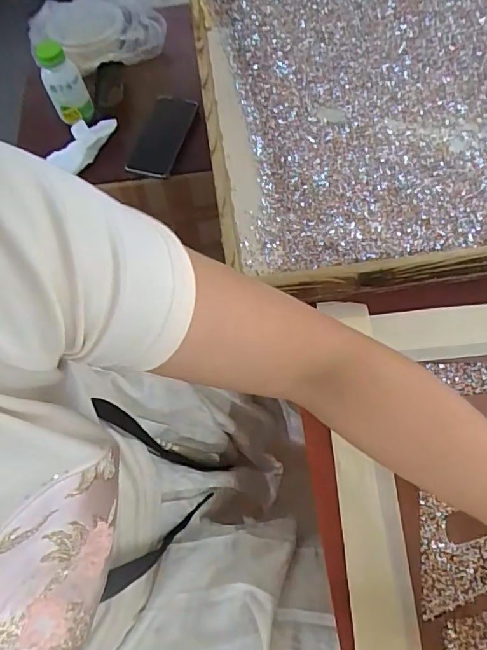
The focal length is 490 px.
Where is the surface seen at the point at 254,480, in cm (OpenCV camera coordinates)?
(1.5, 21.1, 67.1)

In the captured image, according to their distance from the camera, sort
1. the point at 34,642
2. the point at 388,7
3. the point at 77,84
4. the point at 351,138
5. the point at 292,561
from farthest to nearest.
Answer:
the point at 77,84 → the point at 388,7 → the point at 351,138 → the point at 292,561 → the point at 34,642

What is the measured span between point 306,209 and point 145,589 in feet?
1.35

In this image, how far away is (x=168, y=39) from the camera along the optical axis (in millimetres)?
898

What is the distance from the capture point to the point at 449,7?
662 mm

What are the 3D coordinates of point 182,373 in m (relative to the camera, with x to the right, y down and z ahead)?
(-0.036, 0.028, 0.293)

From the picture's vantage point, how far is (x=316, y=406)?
1.121 ft

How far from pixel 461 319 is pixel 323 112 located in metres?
0.29

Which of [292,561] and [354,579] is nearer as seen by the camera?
[354,579]

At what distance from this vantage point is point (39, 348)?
0.21 m

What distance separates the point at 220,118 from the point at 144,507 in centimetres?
44.7

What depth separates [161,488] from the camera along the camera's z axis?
48.9cm

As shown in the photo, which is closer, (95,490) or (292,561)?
(95,490)

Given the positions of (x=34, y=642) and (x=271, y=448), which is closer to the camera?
(x=34, y=642)

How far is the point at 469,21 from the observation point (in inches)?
25.50

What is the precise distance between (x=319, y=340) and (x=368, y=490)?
17.3 cm

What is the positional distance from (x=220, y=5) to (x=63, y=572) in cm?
68.9

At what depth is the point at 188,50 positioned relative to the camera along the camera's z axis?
34.70 inches

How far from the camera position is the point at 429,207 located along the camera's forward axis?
52.3cm

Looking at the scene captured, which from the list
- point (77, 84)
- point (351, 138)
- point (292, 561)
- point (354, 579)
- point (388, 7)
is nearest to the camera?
point (354, 579)

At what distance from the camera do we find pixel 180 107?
32.36 inches

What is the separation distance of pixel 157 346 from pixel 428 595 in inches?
12.34

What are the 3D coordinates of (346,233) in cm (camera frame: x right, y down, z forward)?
(10.7, -9.6, 51.5)
